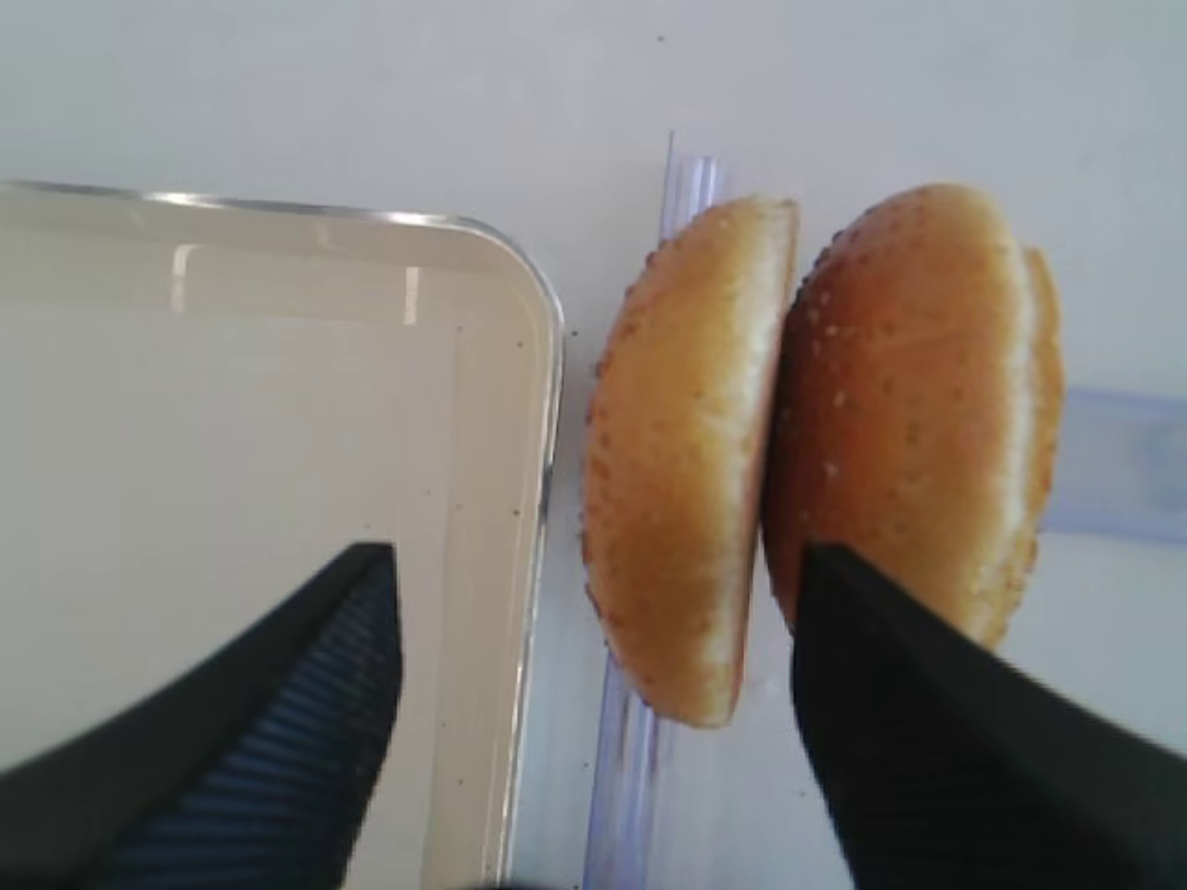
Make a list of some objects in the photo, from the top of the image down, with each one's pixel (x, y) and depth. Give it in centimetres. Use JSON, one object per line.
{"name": "bread bun", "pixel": [920, 384], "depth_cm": 13.0}
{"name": "beige tray", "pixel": [203, 401], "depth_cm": 24.6}
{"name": "bread bun", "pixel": [681, 403], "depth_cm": 12.7}
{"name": "clear plastic tube", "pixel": [1121, 468], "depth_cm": 20.9}

